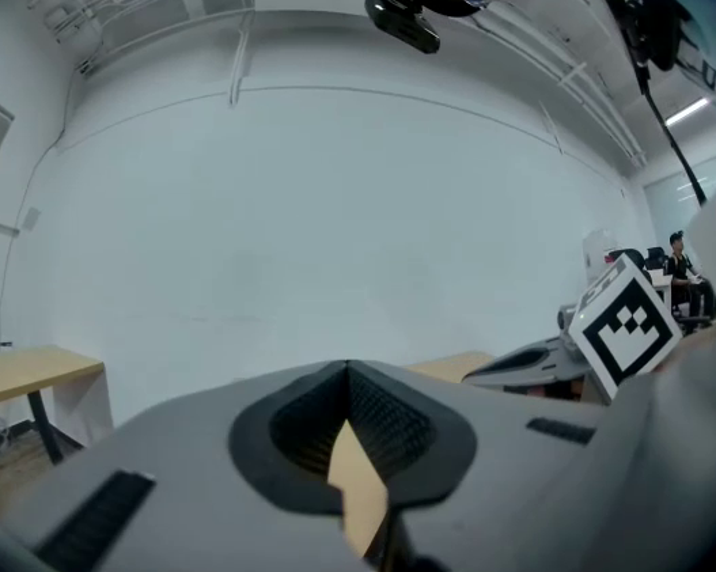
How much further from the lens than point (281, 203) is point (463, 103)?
Roughly 17.7 cm.

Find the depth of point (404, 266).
Looks like 72.2 cm.

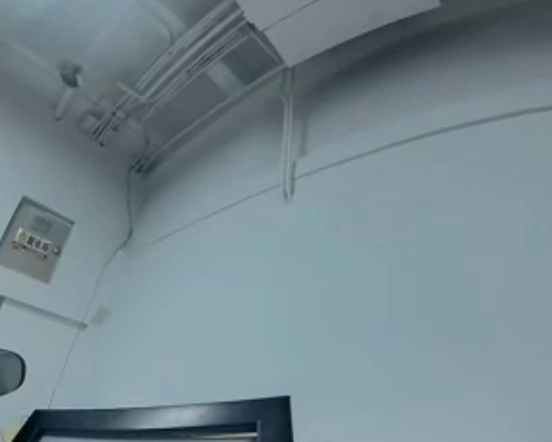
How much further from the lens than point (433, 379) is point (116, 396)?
Roughly 64.4 cm.

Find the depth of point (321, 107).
Looks like 139.7 cm.

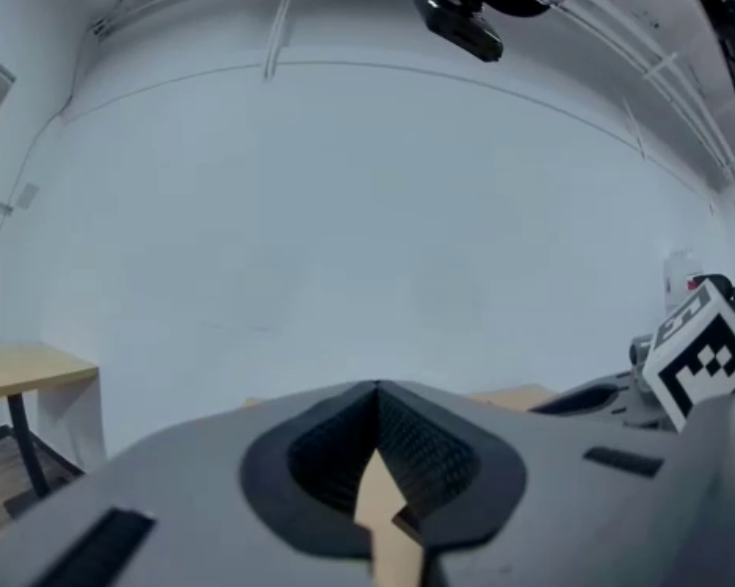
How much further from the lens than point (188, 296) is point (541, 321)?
Roughly 9.5 cm.

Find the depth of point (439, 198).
Looks like 69.7 cm.

